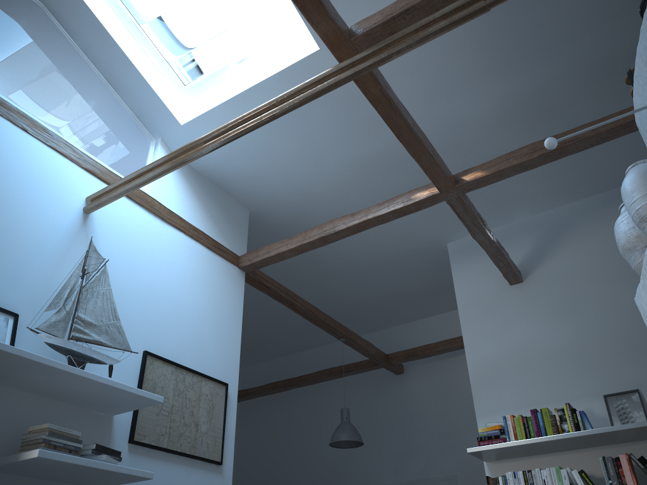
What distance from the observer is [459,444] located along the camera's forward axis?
279 inches

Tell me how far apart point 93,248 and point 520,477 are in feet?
12.4

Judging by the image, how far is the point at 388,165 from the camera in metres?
5.31

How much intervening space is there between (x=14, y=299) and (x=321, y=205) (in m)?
3.15

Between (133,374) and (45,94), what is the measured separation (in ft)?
7.05

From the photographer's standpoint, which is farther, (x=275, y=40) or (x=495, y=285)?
(x=495, y=285)

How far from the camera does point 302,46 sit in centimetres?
440

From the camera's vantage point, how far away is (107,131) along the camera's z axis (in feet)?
15.0

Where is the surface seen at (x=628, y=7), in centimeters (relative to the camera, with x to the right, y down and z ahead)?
(215, -165, 394)

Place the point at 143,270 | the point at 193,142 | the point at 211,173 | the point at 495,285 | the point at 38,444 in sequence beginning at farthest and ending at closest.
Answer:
the point at 495,285, the point at 211,173, the point at 143,270, the point at 193,142, the point at 38,444

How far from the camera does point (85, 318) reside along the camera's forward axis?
349 centimetres

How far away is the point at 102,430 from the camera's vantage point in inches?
141

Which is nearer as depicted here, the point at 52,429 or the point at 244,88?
the point at 52,429

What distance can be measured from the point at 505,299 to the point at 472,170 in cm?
195

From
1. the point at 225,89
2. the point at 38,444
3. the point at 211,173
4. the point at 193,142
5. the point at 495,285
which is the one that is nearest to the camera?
the point at 38,444

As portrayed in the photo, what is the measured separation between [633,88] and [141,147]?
3905 millimetres

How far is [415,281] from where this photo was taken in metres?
7.23

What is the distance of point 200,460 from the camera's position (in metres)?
4.19

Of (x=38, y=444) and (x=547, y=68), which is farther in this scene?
(x=547, y=68)

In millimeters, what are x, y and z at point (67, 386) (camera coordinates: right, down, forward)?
(-1453, 815, 3178)

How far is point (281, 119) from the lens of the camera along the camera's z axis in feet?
15.7

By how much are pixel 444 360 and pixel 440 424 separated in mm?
854

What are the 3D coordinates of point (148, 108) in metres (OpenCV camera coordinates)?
(-1.52, -1.16, 4.85)
